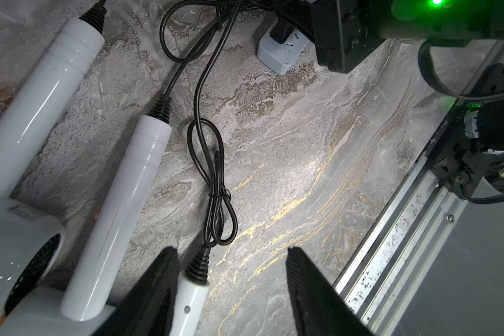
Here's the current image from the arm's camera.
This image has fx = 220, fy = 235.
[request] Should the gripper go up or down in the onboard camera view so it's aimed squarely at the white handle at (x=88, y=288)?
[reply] The answer is down.
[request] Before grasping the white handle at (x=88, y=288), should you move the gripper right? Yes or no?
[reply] No.
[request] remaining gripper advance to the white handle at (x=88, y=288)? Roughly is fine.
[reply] 2 inches from the fingertips.
